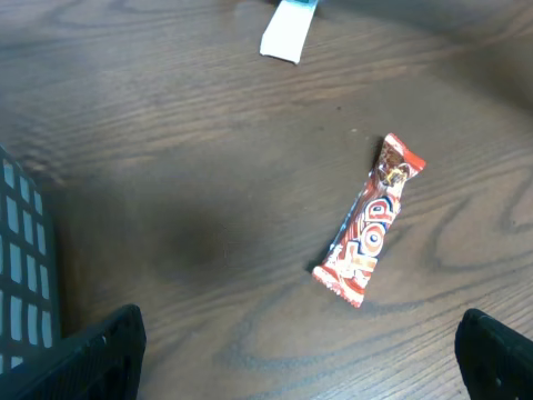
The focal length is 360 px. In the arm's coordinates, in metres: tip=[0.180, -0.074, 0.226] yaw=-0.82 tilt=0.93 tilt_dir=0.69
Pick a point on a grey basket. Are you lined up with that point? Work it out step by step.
Grey basket: pixel (2, 315)
Going straight down, the gripper lands at: (276, 365)
Offset right in the image ≈ -0.159 m
Offset up in the image ≈ 0.020 m
Image right, in the arm's axes = (cos(yaw), sin(yaw)) = (cos(-0.82), sin(-0.82)) = (0.682, -0.731)
Image up, in the arm's axes = (-sin(yaw), cos(yaw)) = (0.731, 0.682)
Move = offset right × image right + offset up × image up = -0.159 × (0.682, -0.731) + 0.020 × (0.731, 0.682) = (-0.094, 0.130) m
New position = tip + move = (0.180, -0.074) + (-0.094, 0.130) = (0.086, 0.056) m
Length of the move = √((-0.094)² + 0.130²) = 0.160 m
Lined up (within 0.02 m)? 0.160 ≥ 0.02, so no
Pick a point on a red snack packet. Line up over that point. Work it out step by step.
Red snack packet: pixel (345, 270)
Going straight down, the gripper lands at: (276, 365)
Offset right in the image ≈ 0.062 m
Offset up in the image ≈ 0.082 m
Image right, in the arm's axes = (cos(yaw), sin(yaw)) = (cos(-0.82), sin(-0.82)) = (0.682, -0.731)
Image up, in the arm's axes = (-sin(yaw), cos(yaw)) = (0.731, 0.682)
Move = offset right × image right + offset up × image up = 0.062 × (0.682, -0.731) + 0.082 × (0.731, 0.682) = (0.102, 0.011) m
New position = tip + move = (0.180, -0.074) + (0.102, 0.011) = (0.282, -0.063) m
Length of the move = √(0.102² + 0.011²) = 0.103 m
Lined up before the move (within 0.02 m)? 0.103 ≥ 0.02, so no
